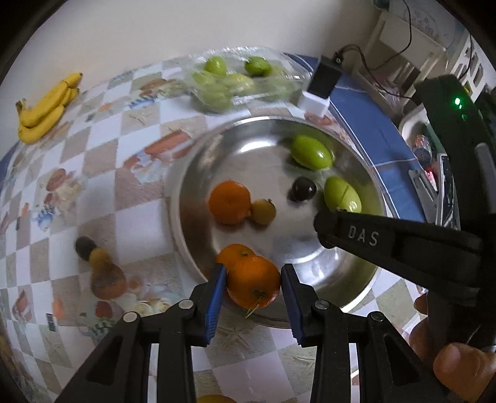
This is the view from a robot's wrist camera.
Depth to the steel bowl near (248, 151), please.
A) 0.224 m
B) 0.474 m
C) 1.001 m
A)
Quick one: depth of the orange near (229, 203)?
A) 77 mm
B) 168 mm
B)
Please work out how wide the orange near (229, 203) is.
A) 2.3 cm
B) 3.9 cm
B)
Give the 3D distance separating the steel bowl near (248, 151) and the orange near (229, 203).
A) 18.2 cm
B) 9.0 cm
B)
